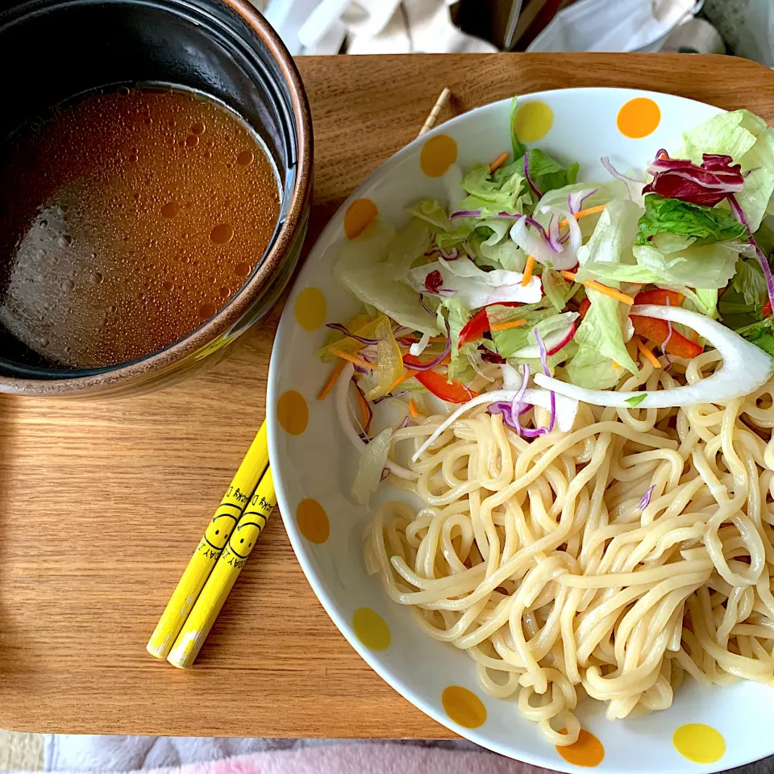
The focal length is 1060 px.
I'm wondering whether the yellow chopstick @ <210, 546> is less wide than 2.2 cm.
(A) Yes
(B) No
A

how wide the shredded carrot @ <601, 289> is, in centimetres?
0.3 cm.

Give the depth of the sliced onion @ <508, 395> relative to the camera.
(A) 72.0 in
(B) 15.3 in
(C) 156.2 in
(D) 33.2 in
B

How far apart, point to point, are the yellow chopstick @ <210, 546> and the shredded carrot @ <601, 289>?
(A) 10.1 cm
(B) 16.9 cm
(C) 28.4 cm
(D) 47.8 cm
B

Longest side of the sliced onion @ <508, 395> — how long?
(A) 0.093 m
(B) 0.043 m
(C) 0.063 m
C

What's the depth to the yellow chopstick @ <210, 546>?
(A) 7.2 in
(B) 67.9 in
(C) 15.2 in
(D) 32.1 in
C

